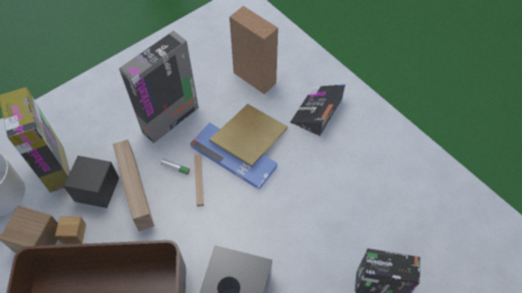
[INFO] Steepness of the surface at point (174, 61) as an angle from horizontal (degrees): 90
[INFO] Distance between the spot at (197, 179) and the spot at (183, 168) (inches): 1.0
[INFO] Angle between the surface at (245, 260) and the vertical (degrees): 90
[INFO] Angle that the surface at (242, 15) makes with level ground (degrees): 0
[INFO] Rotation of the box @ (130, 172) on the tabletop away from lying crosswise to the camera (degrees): 69
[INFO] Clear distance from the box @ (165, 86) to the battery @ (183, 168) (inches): 1.4
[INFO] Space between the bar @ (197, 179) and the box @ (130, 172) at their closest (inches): 2.5
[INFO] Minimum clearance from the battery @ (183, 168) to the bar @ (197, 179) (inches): 0.3
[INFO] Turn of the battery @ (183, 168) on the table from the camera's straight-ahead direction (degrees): 67
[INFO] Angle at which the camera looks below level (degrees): 58
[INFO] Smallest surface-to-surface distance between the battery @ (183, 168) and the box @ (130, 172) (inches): 1.3
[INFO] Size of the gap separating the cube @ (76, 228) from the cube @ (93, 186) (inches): 1.1
